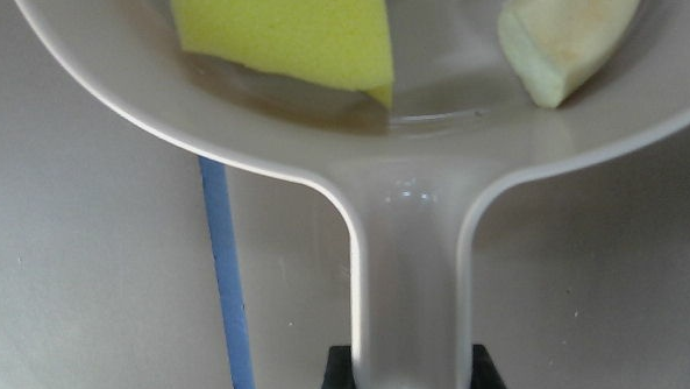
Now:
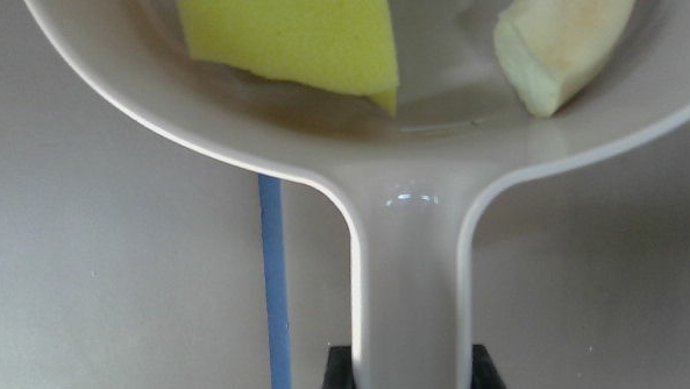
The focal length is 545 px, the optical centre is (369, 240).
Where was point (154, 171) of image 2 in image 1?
[76, 140]
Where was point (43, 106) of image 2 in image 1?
out of view
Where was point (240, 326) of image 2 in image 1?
[190, 311]
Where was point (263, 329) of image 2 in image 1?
[217, 312]
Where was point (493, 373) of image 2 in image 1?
on the gripper
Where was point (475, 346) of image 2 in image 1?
on the gripper
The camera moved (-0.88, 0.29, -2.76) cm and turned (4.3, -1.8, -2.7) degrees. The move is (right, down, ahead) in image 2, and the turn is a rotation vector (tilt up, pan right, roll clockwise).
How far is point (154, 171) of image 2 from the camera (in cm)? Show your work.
In image 1: (76, 140)
Lens distortion: small
Without the rotation = (76, 140) rotated by (-4.3, 1.8, 2.7) degrees = (105, 170)
Disparity in x = 105 − 154 = -49 px
Pixels from centre = 105 − 369 = -264 px
Depth = (focal length × move right − pixels from centre × move ahead) ÷ disparity = (545 × (-0.88) − (-264) × (-2.76)) ÷ (-49) = (-479.6 − 728.64) ÷ (-49) = -1208.24 ÷ (-49) = 24.7 cm
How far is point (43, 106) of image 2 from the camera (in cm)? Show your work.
In image 1: out of view, so can't triangulate
Depth by eye ≈ 24.3 cm
